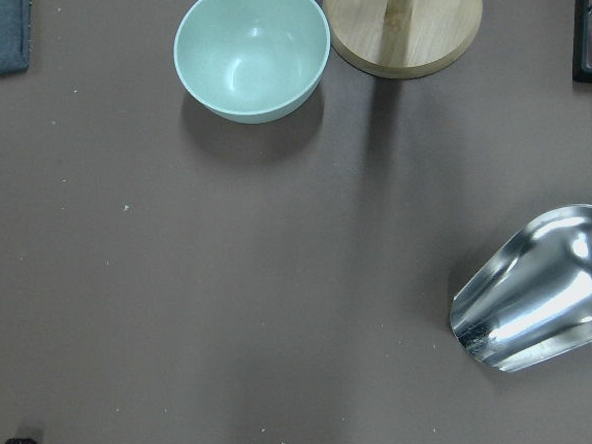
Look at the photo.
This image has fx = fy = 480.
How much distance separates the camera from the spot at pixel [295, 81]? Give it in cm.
About 44.2 cm.
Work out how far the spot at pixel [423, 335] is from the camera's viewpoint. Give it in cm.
Roughly 38.5 cm from the viewpoint.
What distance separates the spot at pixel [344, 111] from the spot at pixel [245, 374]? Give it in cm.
My estimate is 24.8 cm.
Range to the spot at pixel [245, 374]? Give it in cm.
39.0 cm.
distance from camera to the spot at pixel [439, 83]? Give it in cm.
About 43.9 cm from the camera.
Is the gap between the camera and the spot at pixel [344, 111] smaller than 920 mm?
yes
